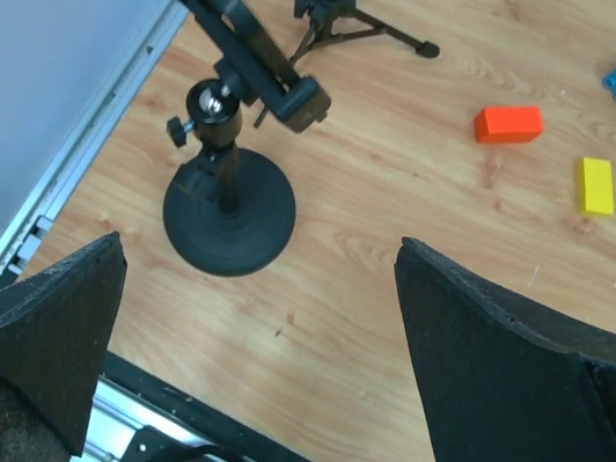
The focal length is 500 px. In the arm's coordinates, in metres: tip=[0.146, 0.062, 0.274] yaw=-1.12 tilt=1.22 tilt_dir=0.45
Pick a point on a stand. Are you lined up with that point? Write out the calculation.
Stand: at (222, 221)
Spot straight below the gripper: (256, 319)
Offset right in the picture ≈ -0.028 m
Offset up in the picture ≈ 0.077 m
Picture right, in the arm's axes = (cos(yaw), sin(yaw)) = (cos(-1.12), sin(-1.12)) = (0.436, -0.900)
Picture up, in the arm's axes = (-sin(yaw), cos(yaw)) = (0.900, 0.436)
Move = offset right × picture right + offset up × picture up = -0.028 × (0.436, -0.900) + 0.077 × (0.900, 0.436) = (0.057, 0.059) m
Goal = tip + move = (0.146, 0.062) + (0.057, 0.059) = (0.203, 0.121) m
Distance to move = √(0.057² + 0.059²) = 0.082 m
Lined up (within 0.02 m)? 0.082 ≥ 0.02, so no
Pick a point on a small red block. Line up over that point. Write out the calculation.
Small red block: at (505, 125)
Spot straight below the gripper: (256, 319)
Offset right in the picture ≈ 0.217 m
Offset up in the picture ≈ 0.164 m
Picture right, in the arm's axes = (cos(yaw), sin(yaw)) = (cos(-1.12), sin(-1.12)) = (0.436, -0.900)
Picture up, in the arm's axes = (-sin(yaw), cos(yaw)) = (0.900, 0.436)
Move = offset right × picture right + offset up × picture up = 0.217 × (0.436, -0.900) + 0.164 × (0.900, 0.436) = (0.242, -0.124) m
Goal = tip + move = (0.146, 0.062) + (0.242, -0.124) = (0.388, -0.062) m
Distance to move = √(0.242² + (-0.124)²) = 0.272 m
Lined up before the move (within 0.02 m)? 0.272 ≥ 0.02, so no
